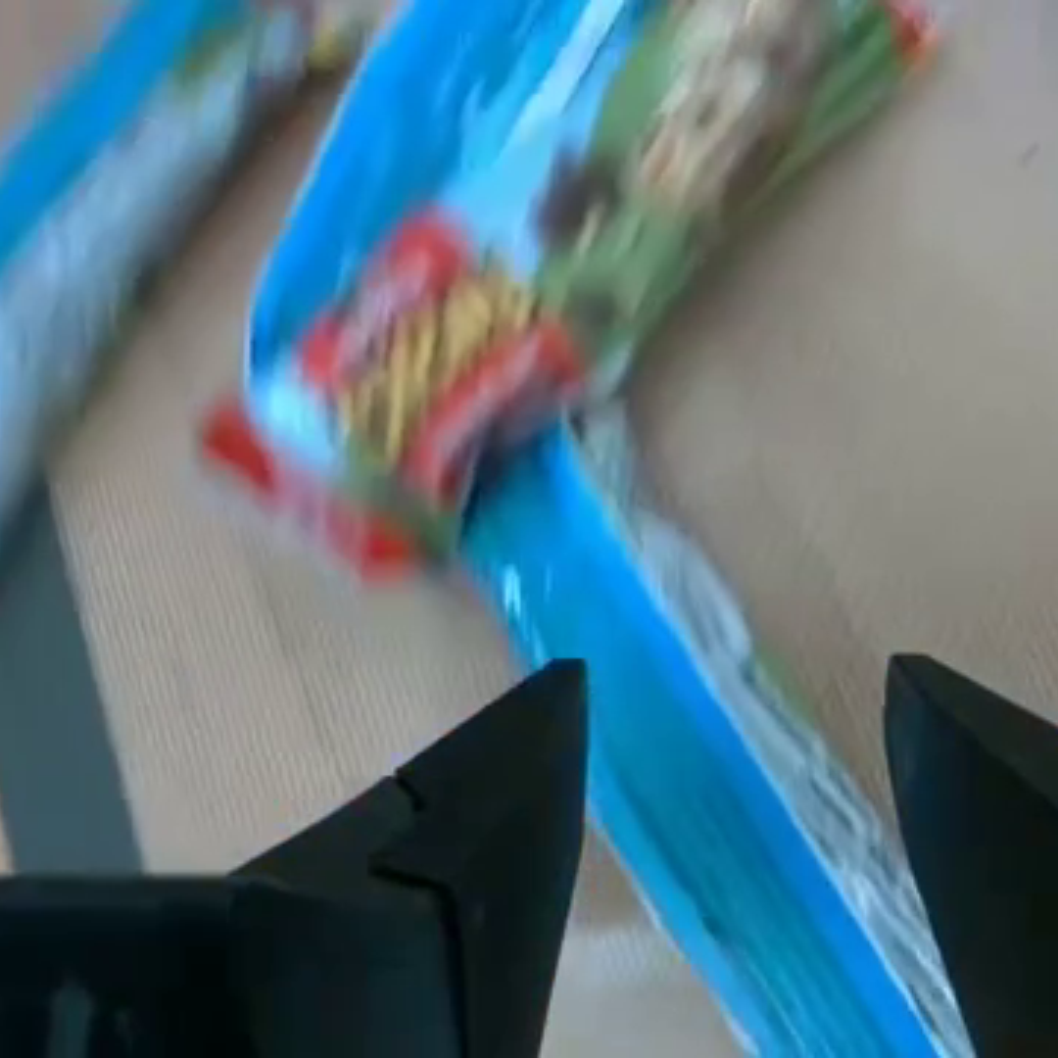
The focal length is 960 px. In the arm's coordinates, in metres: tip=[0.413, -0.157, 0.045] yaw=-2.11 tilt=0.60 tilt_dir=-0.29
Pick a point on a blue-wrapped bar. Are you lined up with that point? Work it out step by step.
Blue-wrapped bar: pixel (695, 768)
Spot straight below the gripper: (764, 718)
Gap right in the image ≈ -0.010 m
Gap up in the image ≈ -0.007 m
Image right, in the arm's axes = (cos(yaw), sin(yaw)) = (cos(-2.11), sin(-2.11)) = (-0.513, -0.858)
Image up, in the arm's axes = (-sin(yaw), cos(yaw)) = (0.858, -0.513)
Move = gap right × image right + gap up × image up = -0.010 × (-0.513, -0.858) + (-0.007) × (0.858, -0.513) = (-0.001, 0.012) m
Target = tip + move = (0.413, -0.157) + (-0.001, 0.012) = (0.412, -0.145) m
Length of the move = √((-0.001)² + 0.012²) = 0.012 m
Lined up (within 0.02 m)? 0.012 < 0.02, so yes
